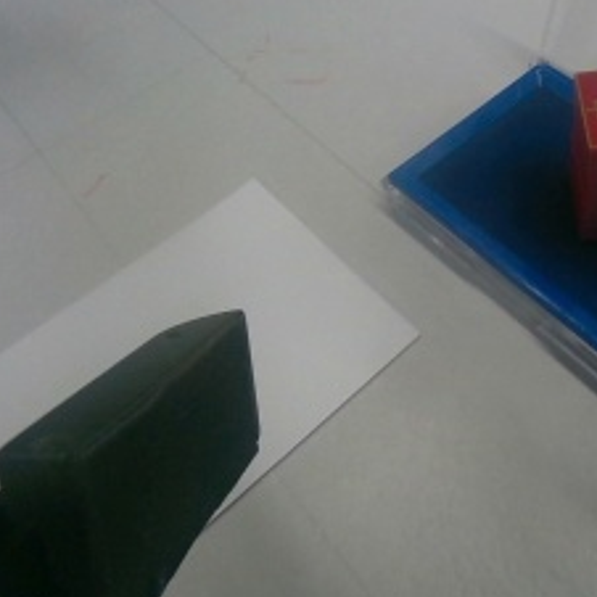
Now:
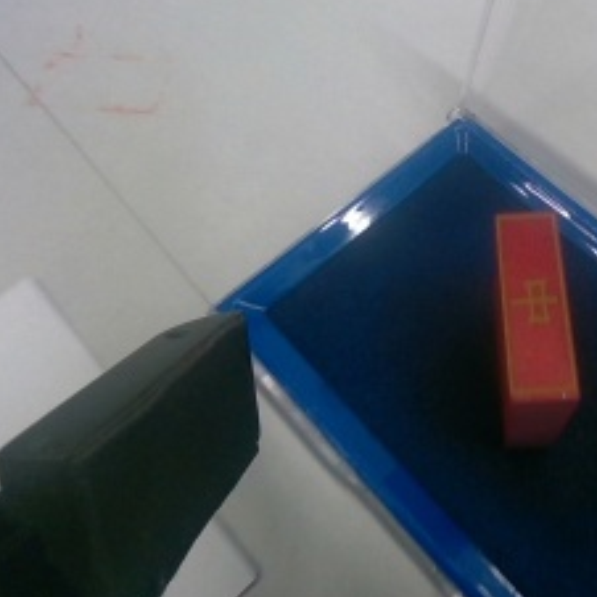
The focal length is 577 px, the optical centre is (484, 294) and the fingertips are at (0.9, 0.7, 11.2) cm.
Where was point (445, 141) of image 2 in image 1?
[529, 78]
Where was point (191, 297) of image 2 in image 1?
[360, 185]
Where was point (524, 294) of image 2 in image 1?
[593, 106]
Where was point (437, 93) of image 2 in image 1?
[517, 60]
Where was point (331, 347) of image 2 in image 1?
[462, 194]
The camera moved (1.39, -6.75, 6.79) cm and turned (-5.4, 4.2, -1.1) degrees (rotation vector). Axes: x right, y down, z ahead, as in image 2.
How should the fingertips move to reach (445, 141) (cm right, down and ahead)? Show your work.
Same point in image 1: (529, 78)
Lens distortion: small
Corrected for the turn = (529, 78) rotated by (5.4, -4.2, 1.1) degrees = (492, 15)
Shift in y = 15 - 141 = -126 px
Pixels from centre = 15 - 294 = -279 px
Depth = (focal length * move down - pixels from centre * move ahead) / shift = (577 * (-6.75) - (-279) * 6.79) / (-126) = (-3894.75 - (-1894.41)) / (-126) = -2000.34 / (-126) = 15.9 cm
Right of the camera = (x - centre x) * depth / focal length = (445 - 484) * 15.9 / 577 = -1.1 cm
Down from the camera = (y - centre y) * depth / focal length = (141 - 294) * 15.9 / 577 = -4.2 cm
Offset = (right, down, depth) - fingertips = (-1.1, -4.2, 15.9) - (0.9, 0.7, 11.2) = (-2.0, -4.9, 4.7) cm
Between the fingers? no
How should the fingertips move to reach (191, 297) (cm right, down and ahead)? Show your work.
Same point in image 1: (360, 185)
Lens distortion: small
Corrected for the turn = (360, 185) rotated by (5.4, -4.2, 1.1) degrees = (314, 122)
Shift in y = 122 - 297 = -175 px
Pixels from centre = 122 - 294 = -172 px
Depth = (focal length * move down - pixels from centre * move ahead) / shift = (577 * (-6.75) - (-172) * 6.79) / (-175) = (-3894.75 - (-1167.88)) / (-175) = -2726.87 / (-175) = 15.6 cm
Right of the camera = (x - centre x) * depth / focal length = (191 - 484) * 15.6 / 577 = -7.9 cm
Down from the camera = (y - centre y) * depth / focal length = (297 - 294) * 15.6 / 577 = 0.1 cm
Offset = (right, down, depth) - fingertips = (-7.9, 0.1, 15.6) - (0.9, 0.7, 11.2) = (-8.8, -0.6, 4.4) cm
Between the fingers? no
